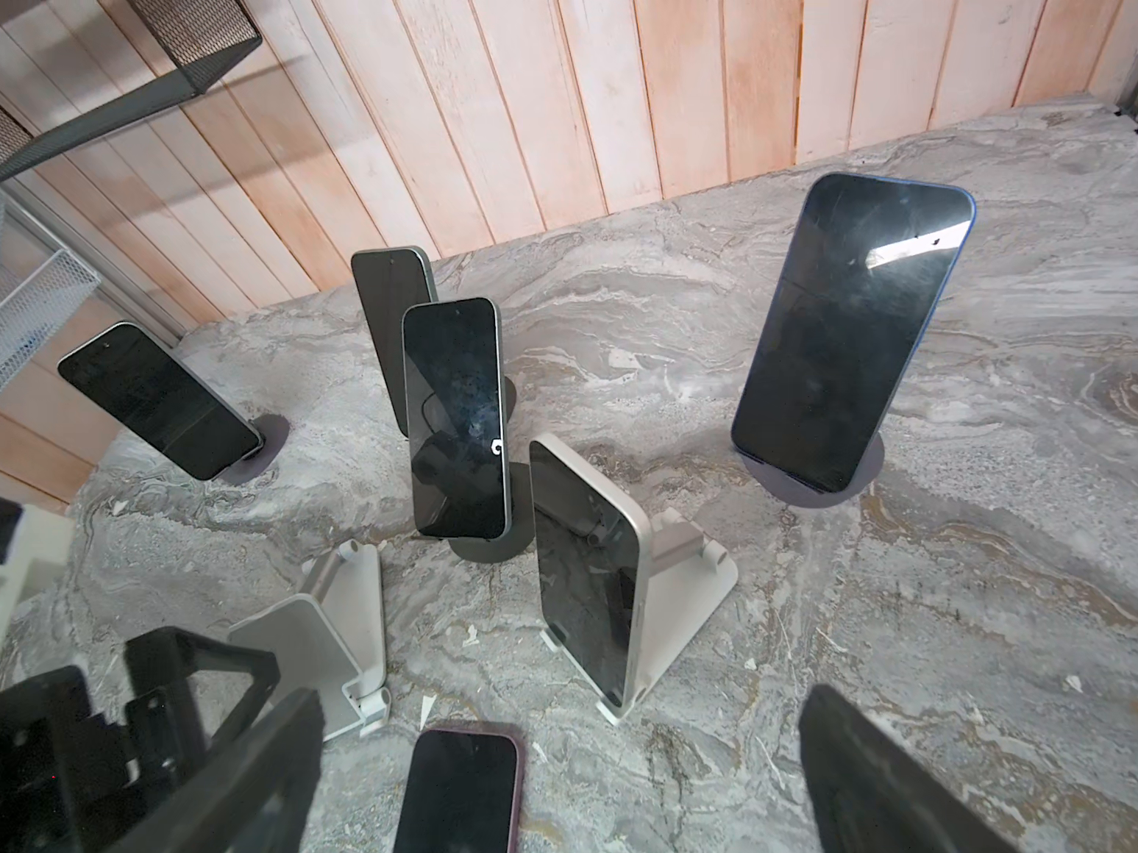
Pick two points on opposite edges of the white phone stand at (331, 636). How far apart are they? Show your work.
Real size ~ 10.0 cm
Opposite edges: (299, 590), (387, 717)
Size in the image = sqrt((387 - 299)**2 + (717 - 590)**2) = 155 px
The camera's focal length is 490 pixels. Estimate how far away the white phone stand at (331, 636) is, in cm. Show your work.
Distance from the camera = focal length * real size / size in the image = 490 * 10.0 / 155 = 31.6 cm
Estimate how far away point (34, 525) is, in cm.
21.3
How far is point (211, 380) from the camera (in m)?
0.653
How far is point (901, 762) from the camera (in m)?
0.072
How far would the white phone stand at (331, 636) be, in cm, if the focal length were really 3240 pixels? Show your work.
Distance from the camera = focal length * real size / size in the image = 3240 * 10.0 / 155 = 209.0 cm
